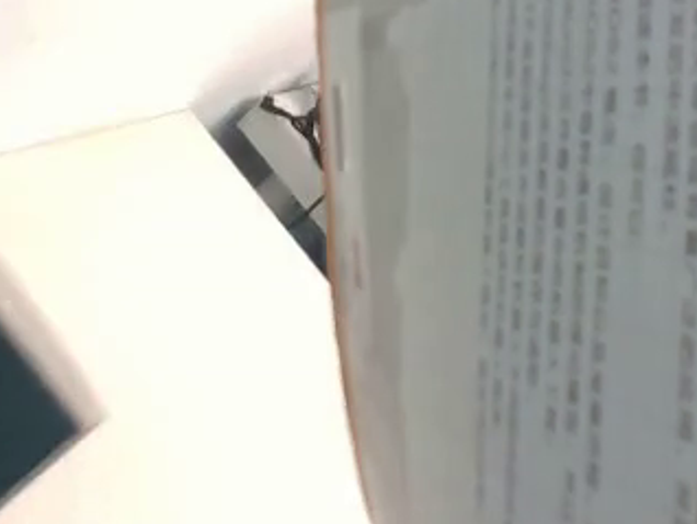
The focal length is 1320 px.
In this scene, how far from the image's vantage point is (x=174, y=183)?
100.1 cm

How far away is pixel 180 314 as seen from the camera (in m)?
0.900

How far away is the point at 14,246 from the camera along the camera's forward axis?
0.825 meters

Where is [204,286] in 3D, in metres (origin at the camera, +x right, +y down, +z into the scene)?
(-0.102, 0.017, 0.940)

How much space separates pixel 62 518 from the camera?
71.5 cm

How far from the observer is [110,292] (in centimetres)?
86.2

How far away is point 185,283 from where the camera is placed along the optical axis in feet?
3.034

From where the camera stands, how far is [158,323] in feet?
2.874

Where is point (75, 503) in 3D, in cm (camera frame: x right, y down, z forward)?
(-14.7, 13.0, 72.8)

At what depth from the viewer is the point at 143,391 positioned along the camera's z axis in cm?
82.1

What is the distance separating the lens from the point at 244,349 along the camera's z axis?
3.033 ft
